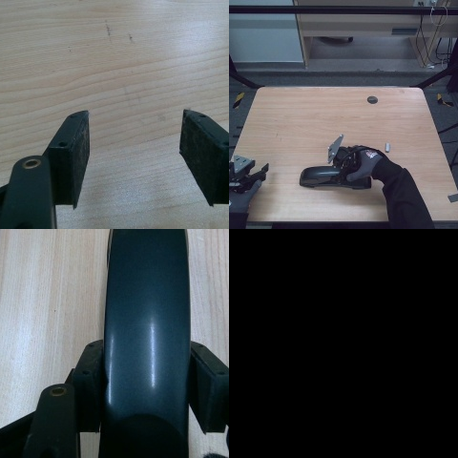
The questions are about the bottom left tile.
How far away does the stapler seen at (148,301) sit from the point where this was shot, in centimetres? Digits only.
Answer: 7.8
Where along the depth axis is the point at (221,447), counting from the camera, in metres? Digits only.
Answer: 0.141
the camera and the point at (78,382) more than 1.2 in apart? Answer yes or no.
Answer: Yes.
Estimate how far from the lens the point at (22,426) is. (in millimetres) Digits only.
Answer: 66
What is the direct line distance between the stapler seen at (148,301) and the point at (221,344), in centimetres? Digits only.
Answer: 10.5
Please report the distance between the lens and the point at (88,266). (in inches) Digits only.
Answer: 7.0
